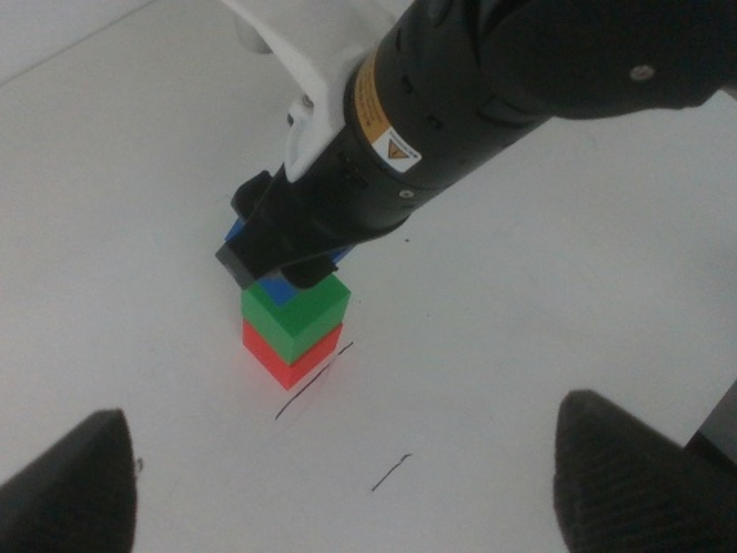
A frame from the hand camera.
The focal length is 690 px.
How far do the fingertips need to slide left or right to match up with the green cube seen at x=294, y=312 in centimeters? left: 2.3cm
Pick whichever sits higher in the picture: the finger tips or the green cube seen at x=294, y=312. the green cube seen at x=294, y=312
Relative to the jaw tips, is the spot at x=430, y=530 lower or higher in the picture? lower
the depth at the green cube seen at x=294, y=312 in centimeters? 40.7cm
